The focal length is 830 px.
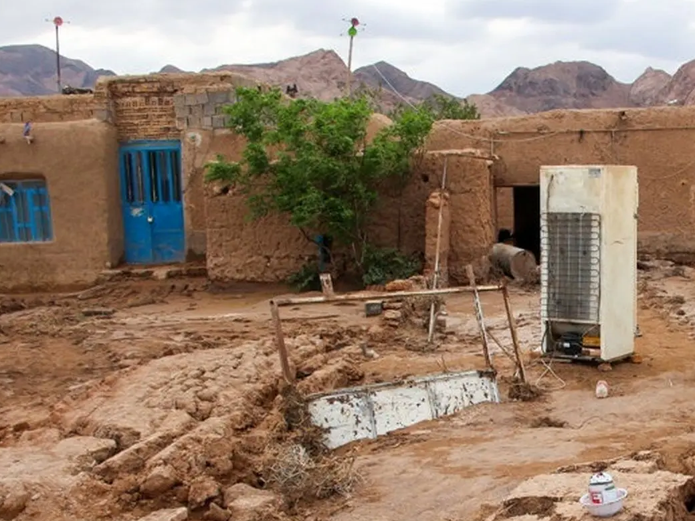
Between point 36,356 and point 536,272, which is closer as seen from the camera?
point 36,356

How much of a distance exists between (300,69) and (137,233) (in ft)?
137

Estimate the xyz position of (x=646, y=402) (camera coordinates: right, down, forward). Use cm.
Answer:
(240, 114, 668)

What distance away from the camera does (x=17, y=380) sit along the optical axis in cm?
812

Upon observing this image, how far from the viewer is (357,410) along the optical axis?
20.3 feet

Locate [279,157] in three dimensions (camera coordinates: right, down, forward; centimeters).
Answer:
(-102, -156, 1251)

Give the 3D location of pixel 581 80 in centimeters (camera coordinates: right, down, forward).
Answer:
(1575, -1211, 5597)

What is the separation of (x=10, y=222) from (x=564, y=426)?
11913 mm

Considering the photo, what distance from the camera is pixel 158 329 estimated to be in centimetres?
1045

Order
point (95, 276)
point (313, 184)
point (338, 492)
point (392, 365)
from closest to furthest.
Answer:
point (338, 492) → point (392, 365) → point (313, 184) → point (95, 276)

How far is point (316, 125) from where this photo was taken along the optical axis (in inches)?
480

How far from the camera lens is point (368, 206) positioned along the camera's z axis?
12.8m

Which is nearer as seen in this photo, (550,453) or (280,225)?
(550,453)

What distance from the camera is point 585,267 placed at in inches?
312

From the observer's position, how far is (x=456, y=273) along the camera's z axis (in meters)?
12.8

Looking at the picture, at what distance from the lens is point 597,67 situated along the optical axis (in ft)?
185

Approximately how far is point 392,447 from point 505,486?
1.42 m

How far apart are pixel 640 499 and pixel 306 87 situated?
167 feet

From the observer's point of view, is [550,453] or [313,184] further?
[313,184]

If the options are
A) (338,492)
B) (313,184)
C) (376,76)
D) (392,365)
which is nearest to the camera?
(338,492)

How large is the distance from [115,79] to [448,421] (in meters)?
11.0

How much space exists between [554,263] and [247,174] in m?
5.99

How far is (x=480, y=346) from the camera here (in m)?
8.93
